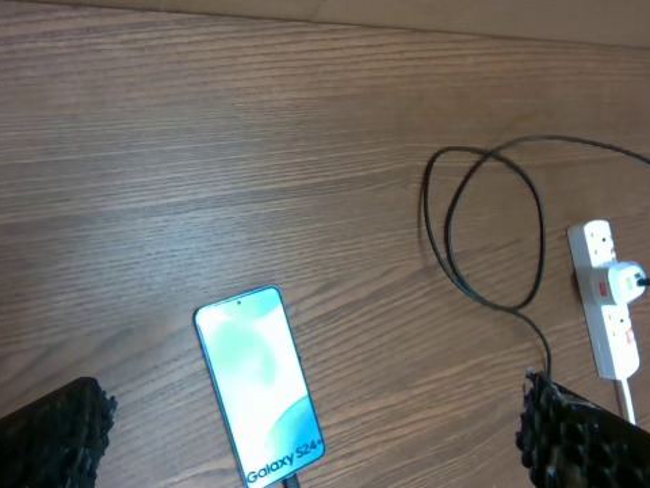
What distance separates the spot at pixel (72, 256) from the camera? [meters]
Around 0.32 m

the spot at pixel (99, 312) further from lens than the spot at pixel (339, 355)
True or false?
False

Depth estimate for the spot at pixel (505, 64), please. [meters]
Around 0.57 m

Camera distance of the spot at pixel (417, 373)? [meters]
Around 0.45 m

i need the depth for the spot at pixel (318, 140)
[meters]
Around 0.43 m

Check whether the distance from the camera to the spot at pixel (130, 271) exceeds 0.8 m. True or false?
False

